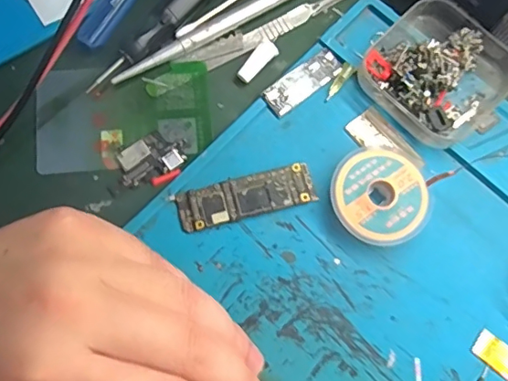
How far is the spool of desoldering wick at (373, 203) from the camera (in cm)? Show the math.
Endpoints: (329, 195), (429, 195)
Real span ≈ 4.7 cm
Apparent span = 429 − 329 = 100 px
Focal length ≈ 520 px
Depth = focal length × real span ÷ apparent span = 520 × 4.7 ÷ 100 = 24.4 cm
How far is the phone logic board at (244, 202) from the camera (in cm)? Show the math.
Endpoints: (177, 214), (311, 180)
Real span ≈ 6.5 cm
Apparent span = √((311 − 177)² + (214 − 180)²) = 138 px
Depth = focal length × real span ÷ apparent span = 520 × 6.5 ÷ 138 = 24.5 cm
